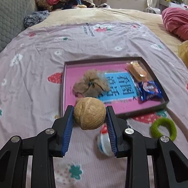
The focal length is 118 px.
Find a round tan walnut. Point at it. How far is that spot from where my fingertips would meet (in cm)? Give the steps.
Where the fingertips would meet: pixel (90, 109), depth: about 13.1 cm
Round tan walnut: pixel (90, 113), depth: about 10.2 cm
Forward = object depth - fingertip depth = 10.2 - 13.1 = -2.9 cm
Right of the fingertips: about 0.0 cm
Down from the fingertips: about -0.4 cm
Total distance = sqrt(forward^2 + right^2 + down^2) = sqrt((-2.9)^2 + 0.0^2 + (-0.4)^2) = 2.9 cm
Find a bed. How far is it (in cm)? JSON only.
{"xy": [131, 16], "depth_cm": 107.8}
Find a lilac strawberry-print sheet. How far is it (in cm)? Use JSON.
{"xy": [31, 66], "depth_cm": 44.6}
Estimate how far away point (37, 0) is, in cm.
127.2
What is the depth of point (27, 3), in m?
0.99
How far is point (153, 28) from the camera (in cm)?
81.4
